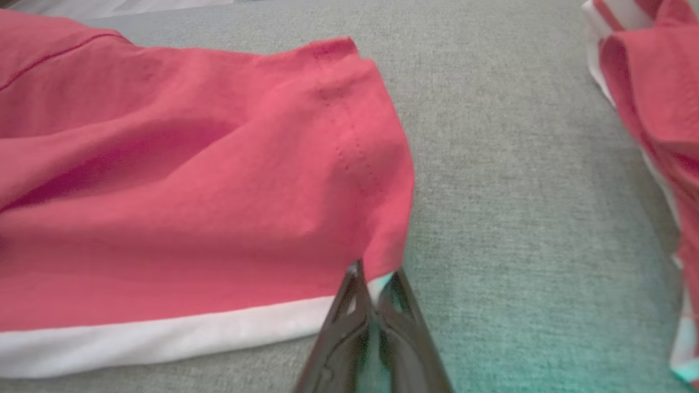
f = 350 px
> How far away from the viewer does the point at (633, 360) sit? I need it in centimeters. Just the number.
7.5
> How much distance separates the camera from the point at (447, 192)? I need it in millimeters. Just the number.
115
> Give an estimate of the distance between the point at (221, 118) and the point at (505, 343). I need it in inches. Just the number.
4.6
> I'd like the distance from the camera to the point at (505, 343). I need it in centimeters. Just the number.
8.2
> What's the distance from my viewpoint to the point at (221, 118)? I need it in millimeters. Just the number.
132
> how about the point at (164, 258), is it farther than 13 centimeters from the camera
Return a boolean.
false
